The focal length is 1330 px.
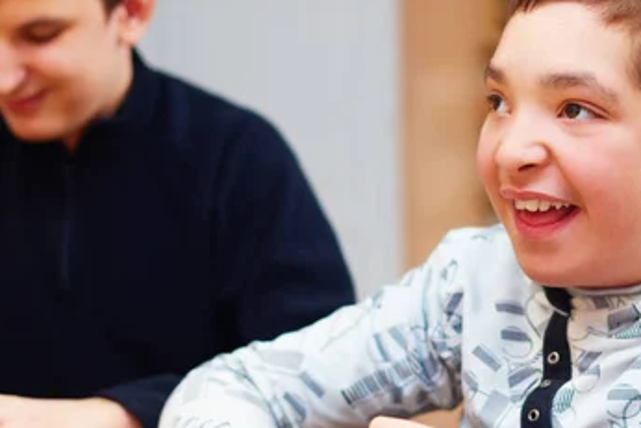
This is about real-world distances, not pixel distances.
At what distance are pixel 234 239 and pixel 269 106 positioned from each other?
6.12 feet

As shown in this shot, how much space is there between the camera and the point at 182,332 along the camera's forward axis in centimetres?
163

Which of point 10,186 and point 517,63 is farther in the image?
point 10,186

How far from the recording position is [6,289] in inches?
65.5

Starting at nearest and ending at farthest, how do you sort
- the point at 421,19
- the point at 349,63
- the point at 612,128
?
the point at 612,128 < the point at 349,63 < the point at 421,19

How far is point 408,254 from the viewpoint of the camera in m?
3.85

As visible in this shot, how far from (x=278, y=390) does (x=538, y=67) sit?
1.29 ft

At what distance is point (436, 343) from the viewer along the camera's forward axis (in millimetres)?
1203

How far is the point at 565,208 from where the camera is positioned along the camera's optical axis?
3.32ft

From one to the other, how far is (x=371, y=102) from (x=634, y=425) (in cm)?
242

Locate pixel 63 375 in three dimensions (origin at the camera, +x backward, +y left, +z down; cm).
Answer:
(-165, 31, 20)

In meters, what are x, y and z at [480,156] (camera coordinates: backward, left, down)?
(-1.04, -0.13, -0.04)

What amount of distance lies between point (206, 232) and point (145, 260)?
8cm

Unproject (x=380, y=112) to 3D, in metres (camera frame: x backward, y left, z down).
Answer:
(-3.37, -0.15, -0.26)

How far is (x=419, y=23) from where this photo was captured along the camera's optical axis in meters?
4.23

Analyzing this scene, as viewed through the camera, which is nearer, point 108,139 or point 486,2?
point 108,139

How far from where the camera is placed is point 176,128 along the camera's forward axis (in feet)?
5.43

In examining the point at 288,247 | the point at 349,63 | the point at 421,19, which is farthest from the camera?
the point at 421,19

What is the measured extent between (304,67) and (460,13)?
109 cm

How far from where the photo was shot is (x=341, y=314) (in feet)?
4.08

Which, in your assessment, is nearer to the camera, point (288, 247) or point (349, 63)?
point (288, 247)

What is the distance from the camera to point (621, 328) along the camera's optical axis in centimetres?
103

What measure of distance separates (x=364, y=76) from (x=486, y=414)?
7.67 feet
